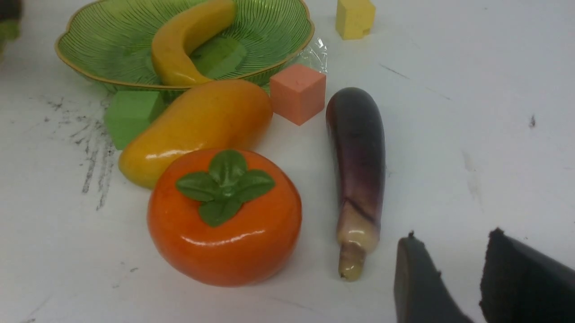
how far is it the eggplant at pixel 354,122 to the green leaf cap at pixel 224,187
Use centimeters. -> about 12 centimeters
